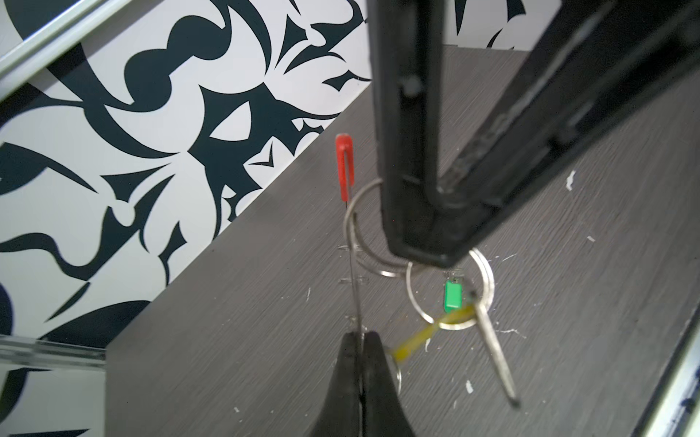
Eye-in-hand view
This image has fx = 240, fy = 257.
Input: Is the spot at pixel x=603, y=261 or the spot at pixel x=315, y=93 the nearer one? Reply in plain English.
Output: Of the spot at pixel x=315, y=93 and the spot at pixel x=603, y=261, the one nearer the lens is the spot at pixel x=603, y=261.
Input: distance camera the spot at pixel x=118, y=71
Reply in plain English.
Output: Looking through the camera, the spot at pixel x=118, y=71 is about 437 millimeters away.
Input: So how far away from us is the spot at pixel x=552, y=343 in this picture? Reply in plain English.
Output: The camera sees the spot at pixel x=552, y=343 at a depth of 278 millimeters.
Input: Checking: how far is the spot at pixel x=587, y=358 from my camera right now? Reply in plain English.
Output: Along the camera's viewing axis, the spot at pixel x=587, y=358 is 261 millimeters out.
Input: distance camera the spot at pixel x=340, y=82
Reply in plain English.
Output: From where the picture was taken, the spot at pixel x=340, y=82 is about 716 millimeters away.
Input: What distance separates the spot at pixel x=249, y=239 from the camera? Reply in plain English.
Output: The range from the camera to the spot at pixel x=249, y=239 is 581 millimeters.
